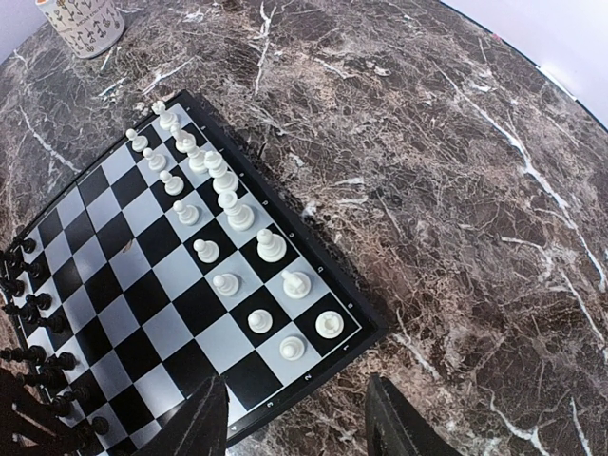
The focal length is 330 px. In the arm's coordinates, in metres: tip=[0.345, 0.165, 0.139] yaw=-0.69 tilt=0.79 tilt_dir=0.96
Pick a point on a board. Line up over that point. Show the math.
Board: pixel (153, 330)
Where the gripper would land: (310, 365)
Gap right in the picture ≈ -0.114 m
Gap up in the picture ≈ 0.021 m
Picture right, in the arm's axes = (cos(yaw), sin(yaw)) = (cos(-0.69), sin(-0.69)) = (0.771, -0.637)
Picture up, in the arm's axes = (-sin(yaw), cos(yaw)) = (0.637, 0.771)
Move = gap right * picture right + gap up * picture up = -0.114 * (0.771, -0.637) + 0.021 * (0.637, 0.771) = (-0.075, 0.089) m
Target = tip + move = (0.345, 0.165) + (-0.075, 0.089) = (0.270, 0.254) m
Distance to move = sqrt((-0.075)^2 + 0.089^2) = 0.116 m
Lined up to begin with (within 0.02 m)? 0.116 >= 0.02, so no
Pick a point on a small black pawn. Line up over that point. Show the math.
Small black pawn: pixel (43, 301)
Where the gripper would land: (310, 365)
Gap right in the picture ≈ -0.235 m
Gap up in the picture ≈ 0.033 m
Picture right, in the arm's axes = (cos(yaw), sin(yaw)) = (cos(-0.69), sin(-0.69)) = (0.771, -0.637)
Picture up, in the arm's axes = (-sin(yaw), cos(yaw)) = (0.637, 0.771)
Move = gap right * picture right + gap up * picture up = -0.235 * (0.771, -0.637) + 0.033 * (0.637, 0.771) = (-0.160, 0.175) m
Target = tip + move = (0.345, 0.165) + (-0.160, 0.175) = (0.185, 0.340) m
Distance to move = sqrt((-0.160)^2 + 0.175^2) = 0.237 m
Lined up to begin with (within 0.02 m)? 0.237 >= 0.02, so no
